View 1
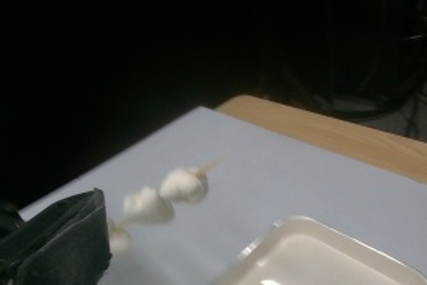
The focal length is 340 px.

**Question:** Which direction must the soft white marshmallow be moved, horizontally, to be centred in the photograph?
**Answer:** Right.

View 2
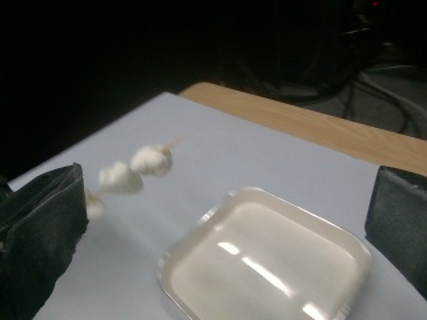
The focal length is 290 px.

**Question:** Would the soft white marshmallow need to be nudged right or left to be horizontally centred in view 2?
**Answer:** Right.

